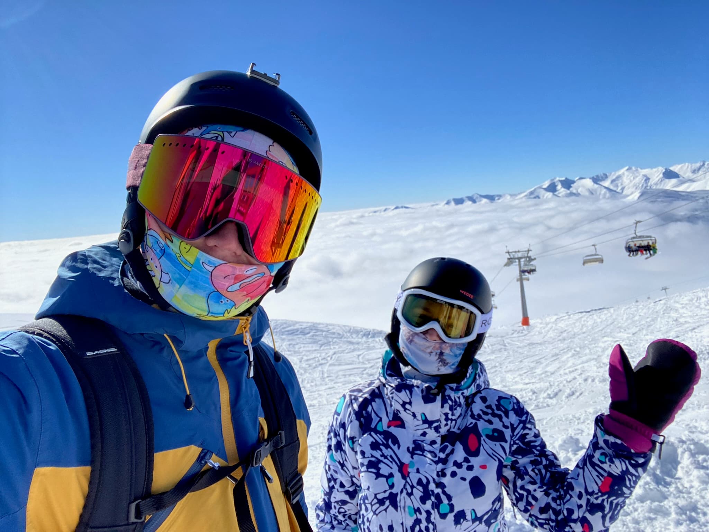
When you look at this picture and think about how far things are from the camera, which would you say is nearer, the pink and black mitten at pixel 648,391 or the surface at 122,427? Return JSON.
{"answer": "surface at 122,427"}
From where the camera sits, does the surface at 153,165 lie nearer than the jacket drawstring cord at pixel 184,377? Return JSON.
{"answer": false}
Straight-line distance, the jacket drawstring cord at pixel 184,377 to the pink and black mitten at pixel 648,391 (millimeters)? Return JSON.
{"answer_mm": 841}
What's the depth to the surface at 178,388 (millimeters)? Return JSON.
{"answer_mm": 653}
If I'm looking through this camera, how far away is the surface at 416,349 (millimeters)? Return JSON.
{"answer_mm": 1080}
